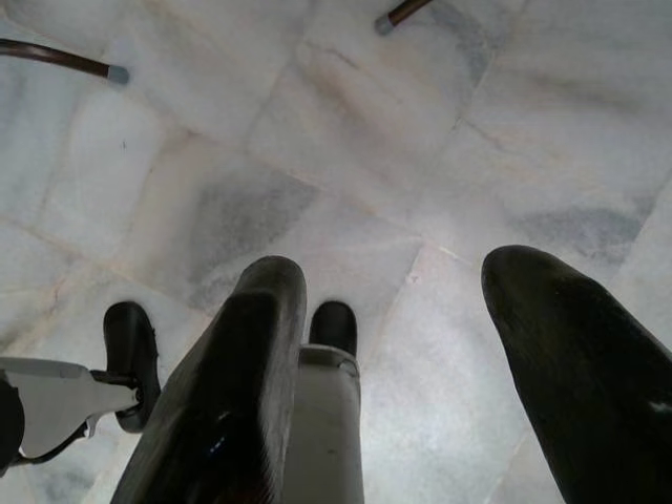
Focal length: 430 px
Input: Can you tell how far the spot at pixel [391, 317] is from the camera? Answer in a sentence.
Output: The estimated depth of the spot at pixel [391, 317] from the camera is 0.653 meters.
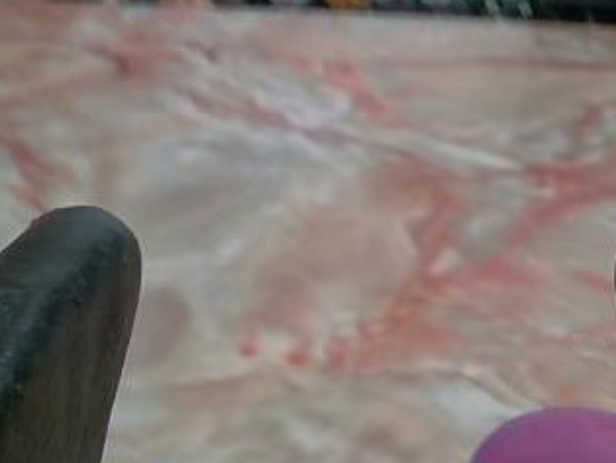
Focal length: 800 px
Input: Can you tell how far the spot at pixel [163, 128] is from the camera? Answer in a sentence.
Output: The estimated depth of the spot at pixel [163, 128] from the camera is 0.587 meters.
